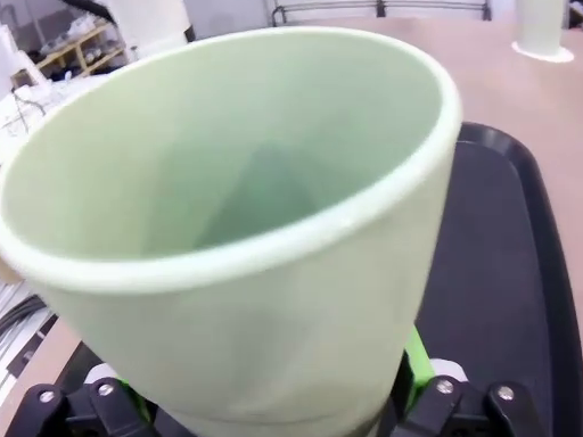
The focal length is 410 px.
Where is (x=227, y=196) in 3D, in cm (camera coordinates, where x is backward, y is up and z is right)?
(-11.8, 0.6, -1.8)

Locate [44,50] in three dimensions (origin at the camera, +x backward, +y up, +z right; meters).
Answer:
(-2.334, 1.156, -1.686)

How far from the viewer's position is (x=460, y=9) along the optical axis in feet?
10.583

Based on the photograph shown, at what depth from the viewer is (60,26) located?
2.831 m

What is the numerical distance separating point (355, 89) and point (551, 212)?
8.30 inches

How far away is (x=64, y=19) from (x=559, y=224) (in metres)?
3.740

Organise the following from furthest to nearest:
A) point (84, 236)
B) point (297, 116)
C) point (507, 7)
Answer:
point (507, 7), point (297, 116), point (84, 236)

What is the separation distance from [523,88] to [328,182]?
0.403 metres

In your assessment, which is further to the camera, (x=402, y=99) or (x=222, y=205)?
(x=222, y=205)

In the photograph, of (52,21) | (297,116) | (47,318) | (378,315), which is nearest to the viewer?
(378,315)

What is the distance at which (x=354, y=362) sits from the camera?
67 millimetres

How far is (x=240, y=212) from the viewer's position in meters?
0.122

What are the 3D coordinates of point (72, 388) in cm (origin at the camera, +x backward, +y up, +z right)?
(-19.2, -9.4, -11.8)

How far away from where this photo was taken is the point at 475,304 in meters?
0.210

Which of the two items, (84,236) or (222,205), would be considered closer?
(84,236)

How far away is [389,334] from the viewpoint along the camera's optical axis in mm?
70

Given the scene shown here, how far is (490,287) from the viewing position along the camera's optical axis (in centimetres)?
21.6

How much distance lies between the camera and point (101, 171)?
88mm

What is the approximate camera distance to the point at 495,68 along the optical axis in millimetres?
444

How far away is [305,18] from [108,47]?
182.6cm

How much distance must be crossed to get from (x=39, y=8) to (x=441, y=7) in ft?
11.356

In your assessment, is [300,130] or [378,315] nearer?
[378,315]

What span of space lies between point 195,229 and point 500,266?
0.188 metres
